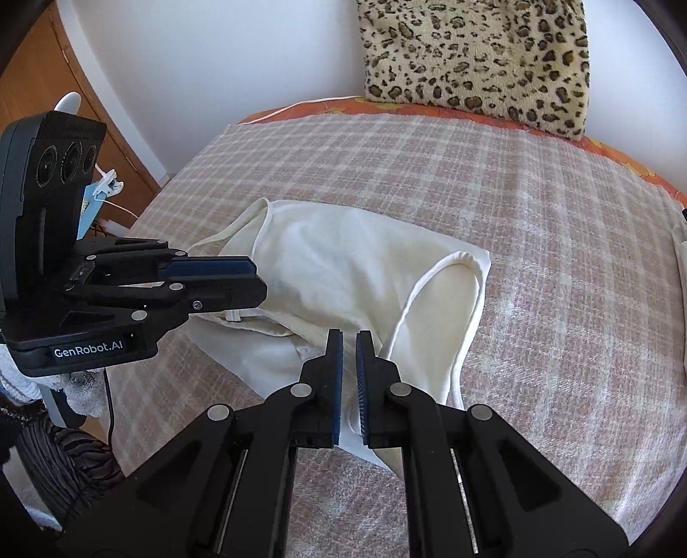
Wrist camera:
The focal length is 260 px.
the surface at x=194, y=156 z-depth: 106.3 centimetres
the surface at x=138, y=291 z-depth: 9.1 centimetres
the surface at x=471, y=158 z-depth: 24.5 centimetres
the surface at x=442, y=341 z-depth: 12.0 centimetres
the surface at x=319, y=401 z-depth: 7.6 centimetres
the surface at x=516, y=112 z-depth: 26.2 centimetres
